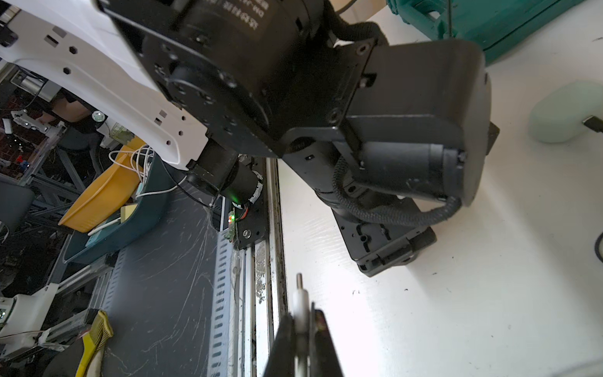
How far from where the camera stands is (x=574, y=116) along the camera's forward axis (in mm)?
251

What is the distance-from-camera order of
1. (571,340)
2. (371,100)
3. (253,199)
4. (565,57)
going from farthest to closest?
(253,199)
(565,57)
(571,340)
(371,100)

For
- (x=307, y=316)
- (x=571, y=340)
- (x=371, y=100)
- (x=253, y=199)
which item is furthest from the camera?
(x=253, y=199)

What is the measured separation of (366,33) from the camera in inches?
5.06

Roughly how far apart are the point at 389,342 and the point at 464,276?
9.4 centimetres

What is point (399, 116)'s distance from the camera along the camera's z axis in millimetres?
104

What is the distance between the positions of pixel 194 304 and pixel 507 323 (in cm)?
41.7

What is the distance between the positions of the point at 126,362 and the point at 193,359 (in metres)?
0.188

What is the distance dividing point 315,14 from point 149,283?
1.916 feet

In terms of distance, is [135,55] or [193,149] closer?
[135,55]

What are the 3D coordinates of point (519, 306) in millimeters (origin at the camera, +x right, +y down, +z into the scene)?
(181, 91, 221)

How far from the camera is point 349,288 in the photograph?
0.307 metres

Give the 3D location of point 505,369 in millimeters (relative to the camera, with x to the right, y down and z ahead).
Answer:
(161, 133, 211)

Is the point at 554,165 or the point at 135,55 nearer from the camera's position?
the point at 135,55

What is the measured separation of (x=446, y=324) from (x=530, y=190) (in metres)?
0.142

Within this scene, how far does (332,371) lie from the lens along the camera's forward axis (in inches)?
2.77

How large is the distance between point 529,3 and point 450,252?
0.897ft

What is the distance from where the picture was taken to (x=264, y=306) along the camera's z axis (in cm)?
35.8

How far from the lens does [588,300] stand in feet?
0.662

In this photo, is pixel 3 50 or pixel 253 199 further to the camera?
pixel 253 199

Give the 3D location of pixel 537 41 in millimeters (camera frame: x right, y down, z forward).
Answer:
(278, -162, 306)

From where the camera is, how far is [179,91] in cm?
11.9

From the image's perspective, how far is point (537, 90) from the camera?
28.3 centimetres
